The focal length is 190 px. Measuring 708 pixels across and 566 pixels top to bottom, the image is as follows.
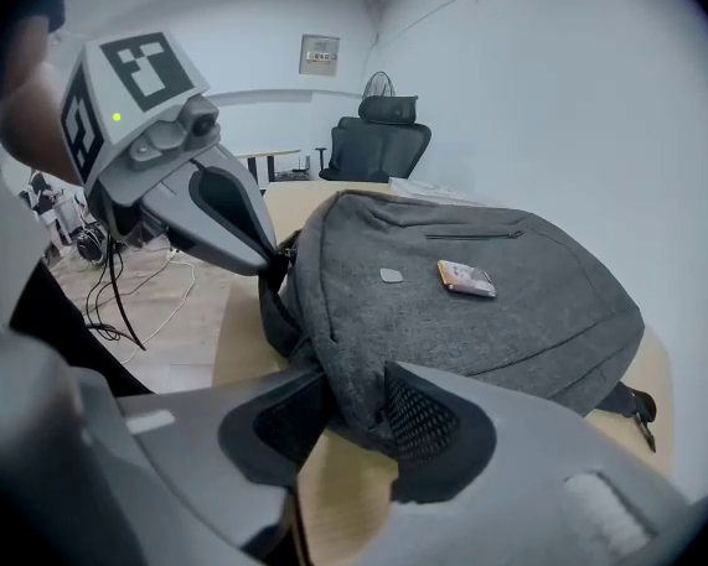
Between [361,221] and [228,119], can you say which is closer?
[361,221]

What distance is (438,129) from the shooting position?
94.4 cm

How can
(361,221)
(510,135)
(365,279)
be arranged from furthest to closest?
(510,135) → (361,221) → (365,279)

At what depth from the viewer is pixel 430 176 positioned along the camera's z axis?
1136 millimetres

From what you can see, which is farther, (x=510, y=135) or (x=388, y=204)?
(x=510, y=135)

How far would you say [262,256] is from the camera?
13.7 centimetres

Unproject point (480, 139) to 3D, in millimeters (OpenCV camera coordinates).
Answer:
(662, -741, 704)

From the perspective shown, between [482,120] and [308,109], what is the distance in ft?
6.88

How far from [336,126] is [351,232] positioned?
8.533 feet

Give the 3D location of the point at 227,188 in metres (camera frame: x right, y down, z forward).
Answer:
(-0.102, -0.074, 0.124)

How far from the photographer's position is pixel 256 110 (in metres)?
1.59

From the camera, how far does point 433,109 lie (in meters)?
0.92

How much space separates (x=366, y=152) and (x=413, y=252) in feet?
3.12

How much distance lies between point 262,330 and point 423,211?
0.24 m

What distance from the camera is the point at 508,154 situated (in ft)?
1.94

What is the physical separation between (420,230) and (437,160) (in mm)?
1209

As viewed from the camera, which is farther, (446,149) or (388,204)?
(446,149)

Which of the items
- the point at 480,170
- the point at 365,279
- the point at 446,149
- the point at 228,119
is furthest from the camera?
the point at 228,119

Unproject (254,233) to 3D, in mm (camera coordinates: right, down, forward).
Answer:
(-80, -39, 138)

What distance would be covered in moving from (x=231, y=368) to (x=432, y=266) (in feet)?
0.67

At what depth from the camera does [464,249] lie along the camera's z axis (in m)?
0.20

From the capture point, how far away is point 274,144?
194.5 centimetres

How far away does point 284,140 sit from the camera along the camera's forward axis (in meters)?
1.94
